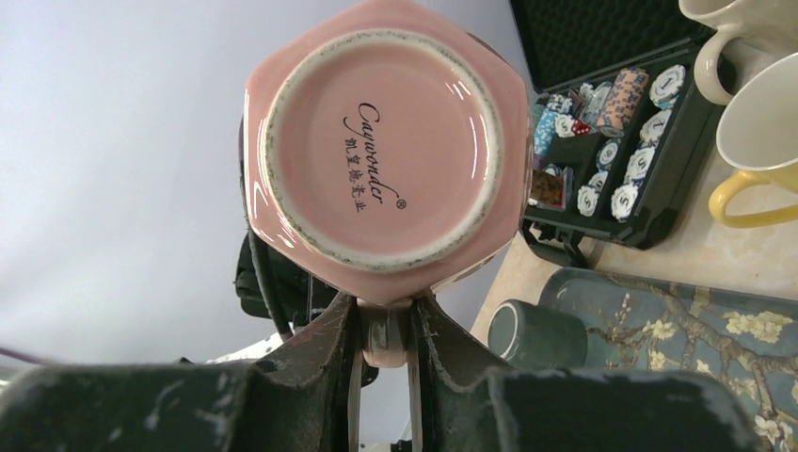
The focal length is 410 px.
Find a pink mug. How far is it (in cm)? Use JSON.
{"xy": [389, 153], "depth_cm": 8.0}
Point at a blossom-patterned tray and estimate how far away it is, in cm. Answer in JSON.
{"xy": [666, 325], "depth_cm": 38.5}
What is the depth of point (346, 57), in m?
0.079
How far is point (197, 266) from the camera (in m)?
0.708
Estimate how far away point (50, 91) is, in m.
0.610
